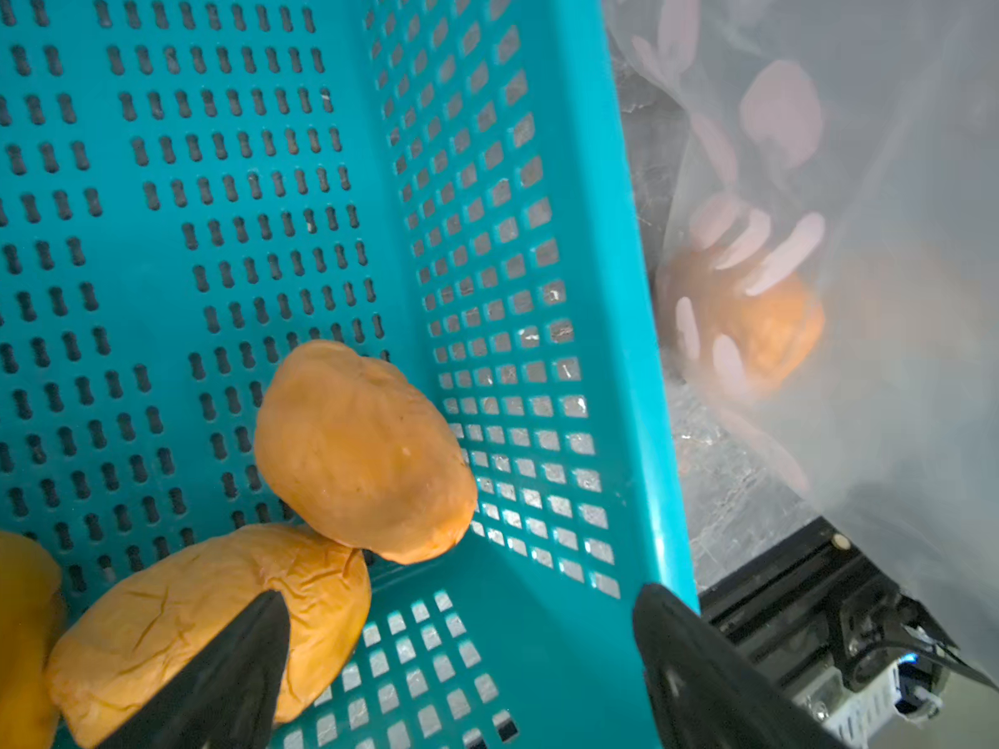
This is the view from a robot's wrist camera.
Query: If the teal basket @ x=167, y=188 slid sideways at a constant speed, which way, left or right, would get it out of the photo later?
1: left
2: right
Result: 2
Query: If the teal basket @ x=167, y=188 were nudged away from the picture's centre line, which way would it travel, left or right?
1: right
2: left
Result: 2
